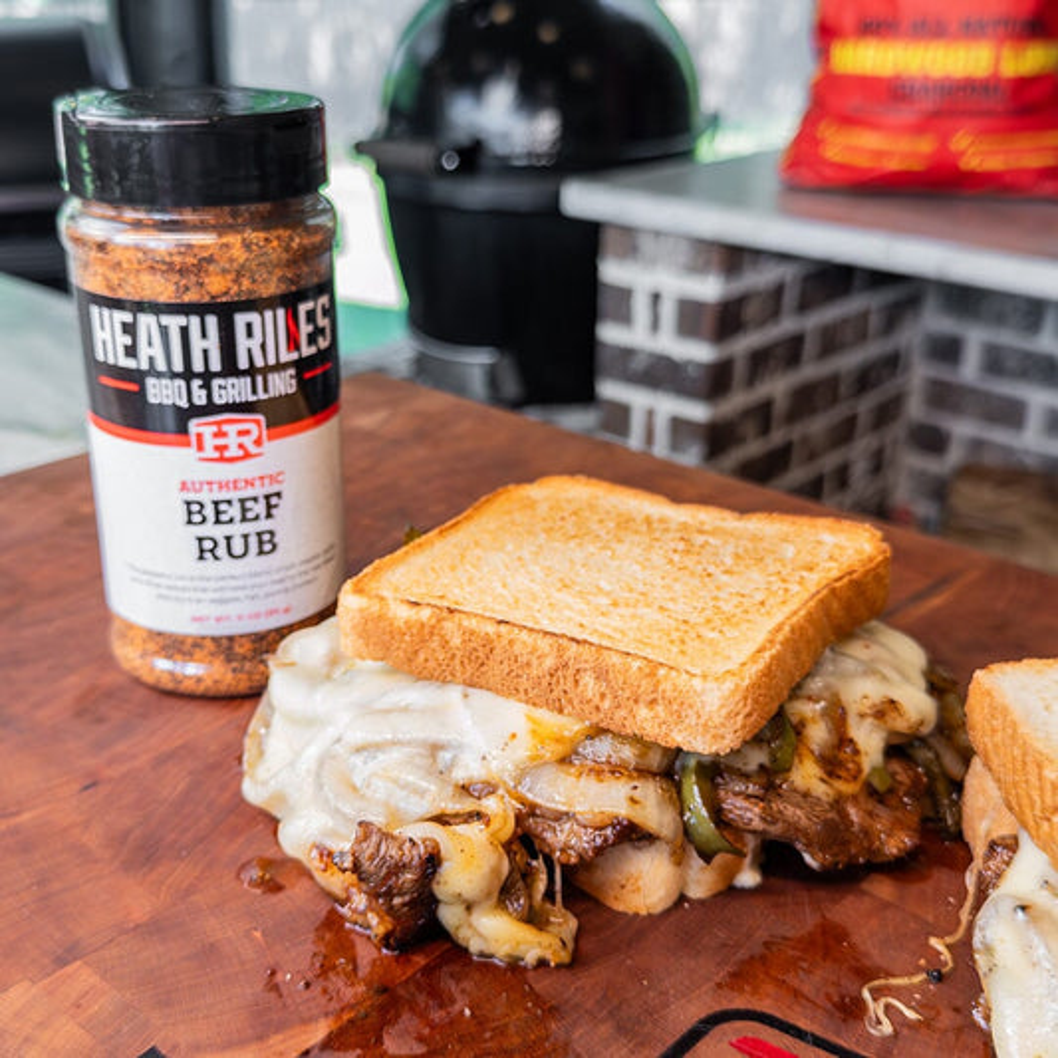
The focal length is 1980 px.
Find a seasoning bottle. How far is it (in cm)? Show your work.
Pixel: (205, 374)
Opposite edges: (187, 94), (223, 695)
Apparent size = sqrt((223 - 187)^2 + (695 - 94)^2) = 602 px
Actual size: about 14.5 cm
Distance from the camera = focal length * actual size / apparent size = 1980 * 14.5 / 602 = 47.7 cm
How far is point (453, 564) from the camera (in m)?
0.501
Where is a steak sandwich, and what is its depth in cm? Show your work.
Pixel: (596, 715)
Opposite edges: (245, 763), (935, 673)
Apparent size = sqrt((935 - 245)^2 + (763 - 673)^2) = 696 px
Actual size: about 16.0 cm
Distance from the camera = focal length * actual size / apparent size = 1980 * 16.0 / 696 = 45.5 cm
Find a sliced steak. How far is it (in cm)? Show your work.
Pixel: (828, 818)
Opposite edges: (719, 806), (920, 824)
Apparent size = sqrt((920 - 719)^2 + (824 - 806)^2) = 202 px
Actual size: about 4.6 cm
Distance from the camera = focal length * actual size / apparent size = 1980 * 4.6 / 202 = 45.1 cm
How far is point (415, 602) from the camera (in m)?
0.469
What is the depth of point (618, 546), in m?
0.515
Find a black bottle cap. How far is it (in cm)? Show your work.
Pixel: (191, 145)
Opposite edges: (58, 143), (324, 147)
Apparent size = sqrt((324 - 58)^2 + (147 - 143)^2) = 266 px
Actual size: about 6.1 cm
Distance from the camera = focal length * actual size / apparent size = 1980 * 6.1 / 266 = 45.4 cm
